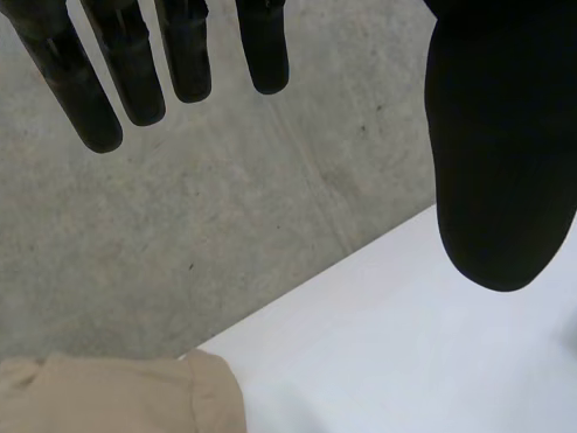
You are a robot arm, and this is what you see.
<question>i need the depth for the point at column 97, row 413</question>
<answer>Approximately 32.4 cm</answer>
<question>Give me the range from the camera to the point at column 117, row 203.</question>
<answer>Approximately 57.5 cm</answer>
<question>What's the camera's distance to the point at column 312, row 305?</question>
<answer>Approximately 55.9 cm</answer>
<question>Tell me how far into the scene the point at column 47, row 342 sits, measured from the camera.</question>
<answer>Approximately 56.0 cm</answer>
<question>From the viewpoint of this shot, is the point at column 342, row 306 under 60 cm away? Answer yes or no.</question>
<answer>Yes</answer>
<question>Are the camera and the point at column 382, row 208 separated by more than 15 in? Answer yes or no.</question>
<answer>Yes</answer>
